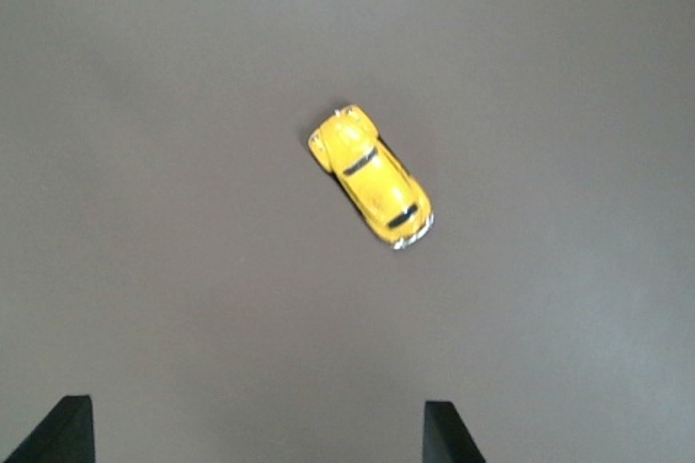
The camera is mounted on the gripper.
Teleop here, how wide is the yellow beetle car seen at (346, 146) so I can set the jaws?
approximately 4.3 cm
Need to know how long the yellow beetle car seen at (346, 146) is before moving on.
approximately 10.9 cm
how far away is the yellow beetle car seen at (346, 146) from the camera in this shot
approximately 38.9 cm
